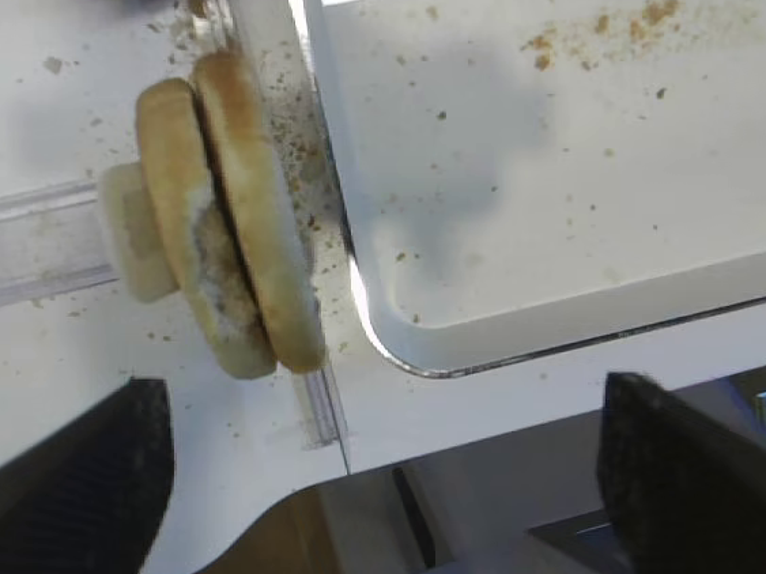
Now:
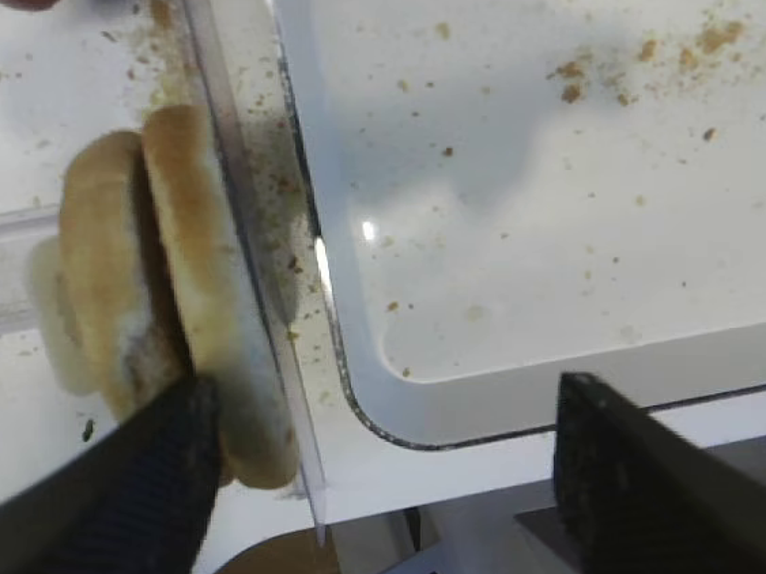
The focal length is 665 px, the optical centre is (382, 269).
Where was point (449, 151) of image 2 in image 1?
[443, 115]
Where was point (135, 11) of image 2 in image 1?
[175, 6]
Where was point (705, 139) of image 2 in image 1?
[658, 97]
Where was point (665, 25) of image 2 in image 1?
[615, 2]
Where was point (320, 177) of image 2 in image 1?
[333, 141]
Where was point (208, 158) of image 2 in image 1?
[248, 75]
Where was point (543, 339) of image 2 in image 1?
[536, 283]
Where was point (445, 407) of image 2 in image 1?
[453, 345]
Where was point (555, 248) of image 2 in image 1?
[540, 198]
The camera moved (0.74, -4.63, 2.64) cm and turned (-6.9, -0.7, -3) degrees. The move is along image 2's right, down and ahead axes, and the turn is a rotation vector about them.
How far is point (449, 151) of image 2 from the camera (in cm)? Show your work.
Match in image 1: (443, 115)
Lens distortion: small
Corrected for the turn = (443, 115) rotated by (6.9, 0.7, 3) degrees = (464, 31)
Shift in y = 31 - 151 = -120 px
Pixels from centre = 31 - 269 = -238 px
Depth = (focal length * move down - pixels from centre * move ahead) / shift = (665 * (-4.63) - (-238) * 2.64) / (-120) = (-3078.95 - (-628.32)) / (-120) = -2450.63 / (-120) = 20.4 cm
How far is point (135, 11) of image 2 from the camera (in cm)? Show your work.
Match in image 1: (175, 6)
Lens distortion: small
Corrected for the turn = (175, 6) rotated by (6.9, 0.7, 3) degrees = (189, -102)
Shift in y = -102 - 11 = -113 px
Pixels from centre = -102 - 269 = -371 px
Depth = (focal length * move down - pixels from centre * move ahead) / shift = (665 * (-4.63) - (-371) * 2.64) / (-113) = (-3078.95 - (-979.44)) / (-113) = -2099.51 / (-113) = 18.6 cm
